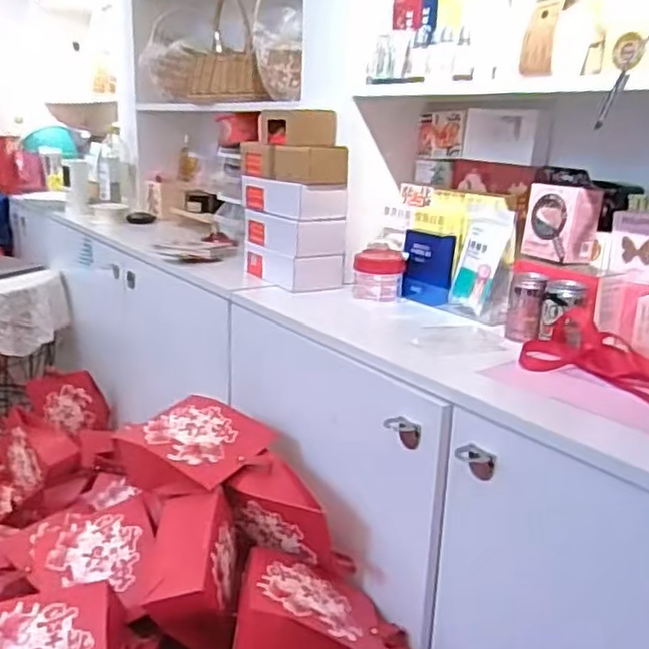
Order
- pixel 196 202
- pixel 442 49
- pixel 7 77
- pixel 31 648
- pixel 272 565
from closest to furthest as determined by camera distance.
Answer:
pixel 31 648 → pixel 272 565 → pixel 442 49 → pixel 196 202 → pixel 7 77

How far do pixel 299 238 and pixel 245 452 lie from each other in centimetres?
37.9

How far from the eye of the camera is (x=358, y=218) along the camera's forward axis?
3.849 ft

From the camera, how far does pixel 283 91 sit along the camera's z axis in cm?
126.7

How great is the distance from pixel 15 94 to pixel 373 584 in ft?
7.89

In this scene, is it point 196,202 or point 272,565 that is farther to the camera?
point 196,202

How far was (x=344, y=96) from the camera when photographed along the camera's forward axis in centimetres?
113.6

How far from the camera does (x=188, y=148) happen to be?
1839 mm

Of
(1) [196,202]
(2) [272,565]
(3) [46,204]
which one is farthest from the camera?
(3) [46,204]

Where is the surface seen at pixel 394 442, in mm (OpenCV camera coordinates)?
(85, 143, 822)

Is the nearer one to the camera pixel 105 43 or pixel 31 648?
pixel 31 648

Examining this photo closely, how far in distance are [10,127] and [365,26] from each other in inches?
76.69

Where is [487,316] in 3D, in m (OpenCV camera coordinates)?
(0.240, -0.011, 0.997)

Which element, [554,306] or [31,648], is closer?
[31,648]

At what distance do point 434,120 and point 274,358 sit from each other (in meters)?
0.51

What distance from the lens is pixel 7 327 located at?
69.07 inches

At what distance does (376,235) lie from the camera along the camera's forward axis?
1188 millimetres

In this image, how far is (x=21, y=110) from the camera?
8.455 feet

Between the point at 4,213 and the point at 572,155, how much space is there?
209.6 cm

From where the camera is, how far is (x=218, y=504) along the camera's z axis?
0.88 meters

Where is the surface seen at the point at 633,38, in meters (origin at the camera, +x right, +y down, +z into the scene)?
(0.350, -0.324, 0.766)

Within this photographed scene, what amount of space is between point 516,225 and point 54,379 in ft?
3.87

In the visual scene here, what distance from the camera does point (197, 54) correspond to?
152.9cm
